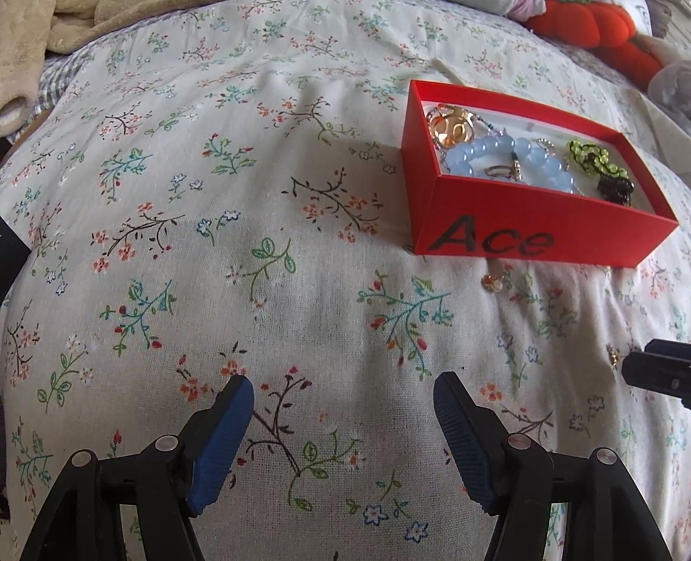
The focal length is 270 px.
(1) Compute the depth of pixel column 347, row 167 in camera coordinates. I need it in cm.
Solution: 18.7
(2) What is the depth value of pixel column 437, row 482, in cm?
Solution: 10.9
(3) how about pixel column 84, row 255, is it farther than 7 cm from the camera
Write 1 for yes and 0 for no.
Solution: 1
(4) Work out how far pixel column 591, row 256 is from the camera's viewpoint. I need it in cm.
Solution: 15.6
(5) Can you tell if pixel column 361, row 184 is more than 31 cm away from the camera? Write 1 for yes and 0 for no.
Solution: 0
